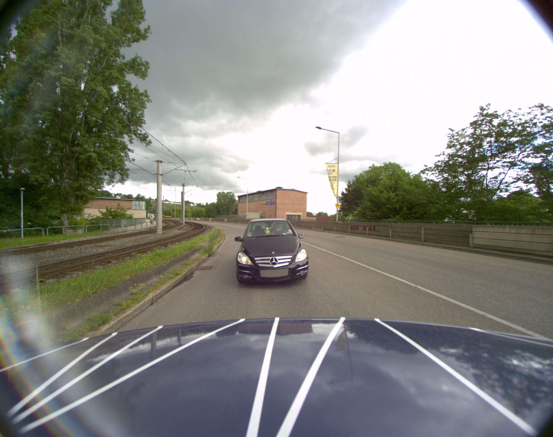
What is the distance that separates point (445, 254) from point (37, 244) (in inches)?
831

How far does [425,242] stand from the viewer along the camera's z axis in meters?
9.72

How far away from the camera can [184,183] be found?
32011 millimetres

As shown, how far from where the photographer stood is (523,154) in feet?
40.4

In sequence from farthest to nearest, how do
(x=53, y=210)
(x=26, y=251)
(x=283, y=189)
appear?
(x=283, y=189) → (x=53, y=210) → (x=26, y=251)

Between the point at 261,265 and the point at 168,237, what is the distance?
50.4ft

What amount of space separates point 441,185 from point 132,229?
33770mm

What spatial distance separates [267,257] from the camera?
4.44m

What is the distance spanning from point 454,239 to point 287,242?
796 cm

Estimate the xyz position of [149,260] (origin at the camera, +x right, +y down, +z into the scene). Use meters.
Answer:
(-4.29, 1.33, 6.48)

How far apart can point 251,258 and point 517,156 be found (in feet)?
59.5

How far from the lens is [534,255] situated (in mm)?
6066

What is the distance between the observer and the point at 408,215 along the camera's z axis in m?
20.5

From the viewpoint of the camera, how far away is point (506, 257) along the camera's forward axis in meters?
6.48

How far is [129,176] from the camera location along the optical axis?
22.0 m

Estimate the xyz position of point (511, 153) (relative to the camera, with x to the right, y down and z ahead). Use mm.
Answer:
(14992, -4307, 12458)

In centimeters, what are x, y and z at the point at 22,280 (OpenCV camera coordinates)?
(-745, 173, 567)

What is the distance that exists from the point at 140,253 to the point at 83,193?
13.8 m

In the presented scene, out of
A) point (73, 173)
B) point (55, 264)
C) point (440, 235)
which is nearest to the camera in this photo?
point (55, 264)

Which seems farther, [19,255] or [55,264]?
[19,255]

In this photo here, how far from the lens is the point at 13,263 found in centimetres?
716

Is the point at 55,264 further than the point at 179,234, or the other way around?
the point at 179,234

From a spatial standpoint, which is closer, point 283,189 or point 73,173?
point 73,173
